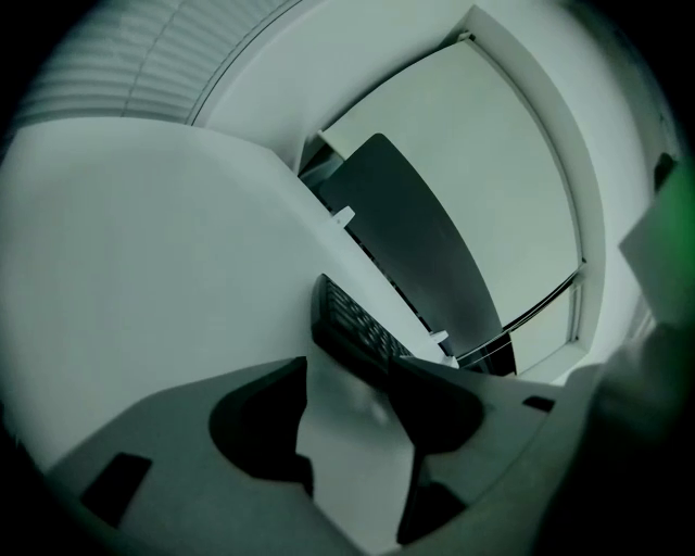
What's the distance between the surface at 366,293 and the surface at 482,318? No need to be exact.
47 cm
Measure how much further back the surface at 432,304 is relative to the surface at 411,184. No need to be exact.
13 cm
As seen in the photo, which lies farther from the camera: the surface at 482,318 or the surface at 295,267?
the surface at 482,318
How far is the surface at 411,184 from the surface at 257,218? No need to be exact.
36 cm
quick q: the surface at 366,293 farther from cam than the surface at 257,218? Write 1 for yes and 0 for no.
1
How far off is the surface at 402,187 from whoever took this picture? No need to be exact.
37 cm
